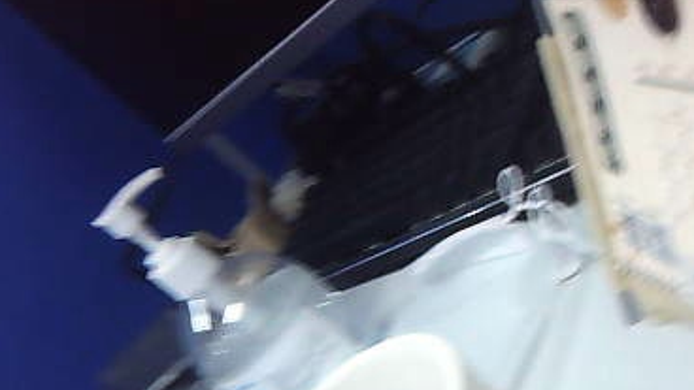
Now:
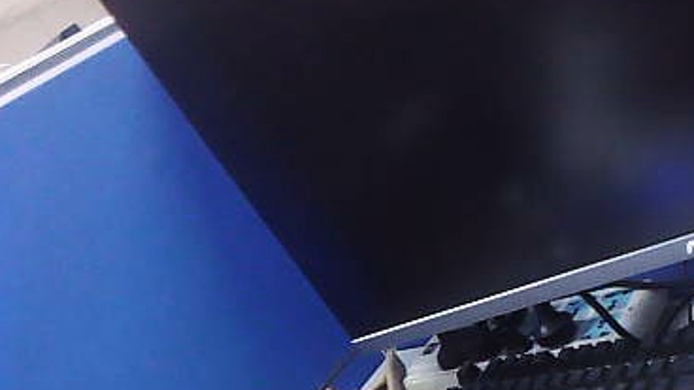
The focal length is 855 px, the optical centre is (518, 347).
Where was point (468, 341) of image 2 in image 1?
[321, 135]
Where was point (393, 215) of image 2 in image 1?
out of view
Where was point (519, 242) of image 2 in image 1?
out of view
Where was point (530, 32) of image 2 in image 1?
out of view
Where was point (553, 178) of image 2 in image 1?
out of view
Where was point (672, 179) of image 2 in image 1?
out of view
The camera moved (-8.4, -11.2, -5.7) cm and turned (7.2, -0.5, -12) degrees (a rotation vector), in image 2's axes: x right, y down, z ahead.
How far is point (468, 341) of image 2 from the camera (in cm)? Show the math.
Same point in image 1: (321, 135)
Lens distortion: small
Corrected for the turn = (321, 135) rotated by (-7.2, 0.5, 12) degrees = (370, 211)
Disparity in y = 211 - 341 = -130 px
Pixels from centre = 211 - 347 = -136 px
Depth = (focal length * move down - pixels from centre * move ahead) / disparity = (855 * (-11.2) - (-136) * (-5.7)) / (-130) = (-9576 - 775.2) / (-130) = -10351.2 / (-130) = 79.6 cm
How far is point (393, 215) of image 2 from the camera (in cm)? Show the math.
Same point in image 1: out of view, so can't triangulate
Depth by eye: about 60.0 cm
